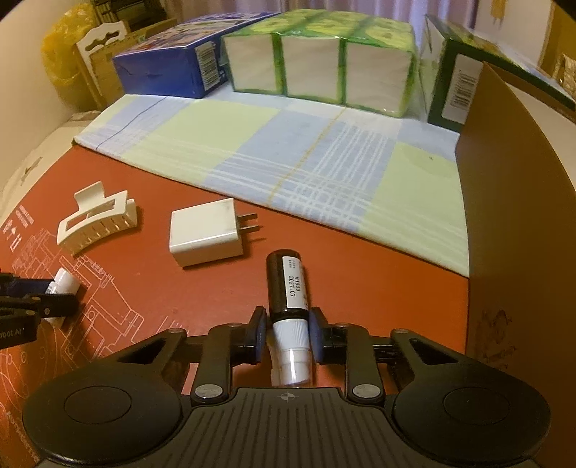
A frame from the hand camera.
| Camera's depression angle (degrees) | 54 |
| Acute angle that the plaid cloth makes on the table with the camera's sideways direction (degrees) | 23 |
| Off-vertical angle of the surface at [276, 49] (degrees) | 1 |
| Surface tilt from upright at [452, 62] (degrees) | 1 |
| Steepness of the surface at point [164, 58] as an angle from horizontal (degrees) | 89 |
